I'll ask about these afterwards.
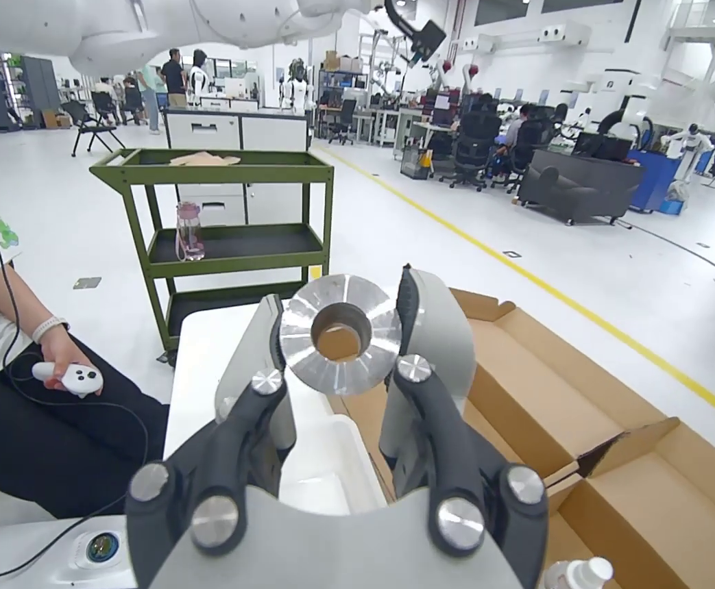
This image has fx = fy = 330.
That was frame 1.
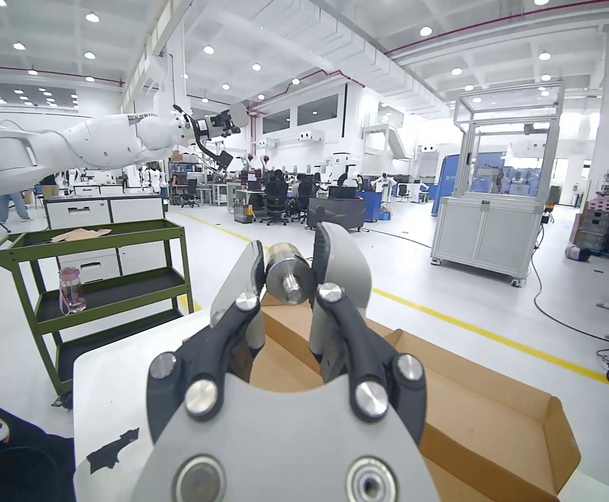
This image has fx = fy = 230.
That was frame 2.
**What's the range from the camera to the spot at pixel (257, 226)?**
15.3 feet

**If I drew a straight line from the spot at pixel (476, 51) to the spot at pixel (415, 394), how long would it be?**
18.4 feet

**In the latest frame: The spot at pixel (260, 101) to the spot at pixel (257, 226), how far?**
14.3 feet

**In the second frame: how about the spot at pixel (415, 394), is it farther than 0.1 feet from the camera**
Yep

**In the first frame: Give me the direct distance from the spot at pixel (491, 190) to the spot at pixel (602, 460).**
15.1 feet

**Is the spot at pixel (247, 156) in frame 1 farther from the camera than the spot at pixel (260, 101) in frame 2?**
Nope

